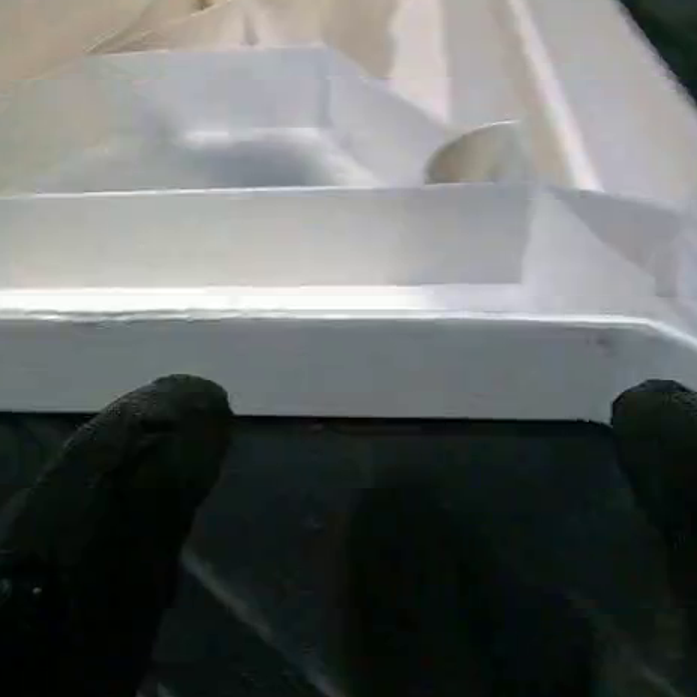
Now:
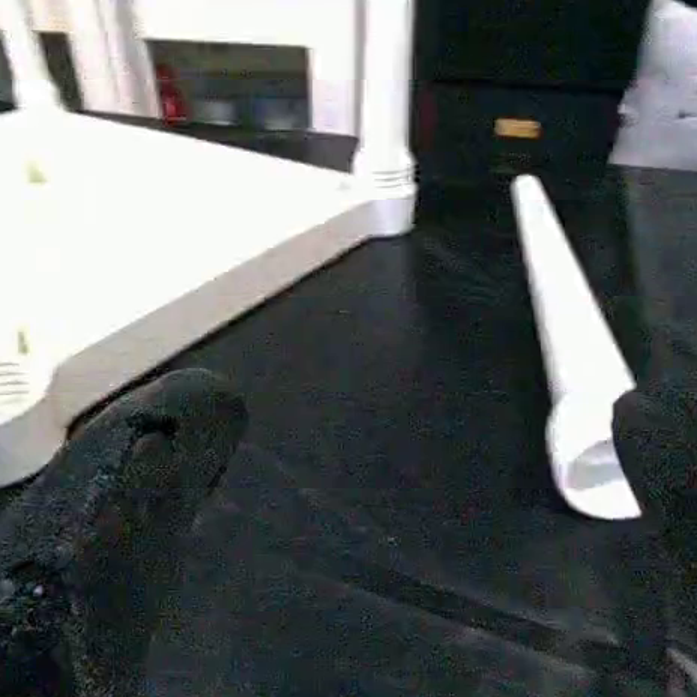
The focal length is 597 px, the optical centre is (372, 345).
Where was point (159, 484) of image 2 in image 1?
on the gripper
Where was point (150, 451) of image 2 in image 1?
on the gripper
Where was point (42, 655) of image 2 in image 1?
on the gripper
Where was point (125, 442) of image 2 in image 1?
on the gripper
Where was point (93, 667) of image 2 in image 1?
on the gripper
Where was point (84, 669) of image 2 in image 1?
on the gripper
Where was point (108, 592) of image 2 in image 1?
on the gripper
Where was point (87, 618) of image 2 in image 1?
on the gripper
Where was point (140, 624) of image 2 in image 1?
on the gripper
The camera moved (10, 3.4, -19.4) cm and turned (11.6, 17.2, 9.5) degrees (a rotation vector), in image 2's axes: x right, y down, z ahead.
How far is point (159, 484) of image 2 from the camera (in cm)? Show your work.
Match in image 1: it moves with the camera, so can't triangulate
Estimated depth ≈ 7.6 cm
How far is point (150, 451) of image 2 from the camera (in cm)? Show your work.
Match in image 1: it moves with the camera, so can't triangulate
Estimated depth ≈ 7.5 cm
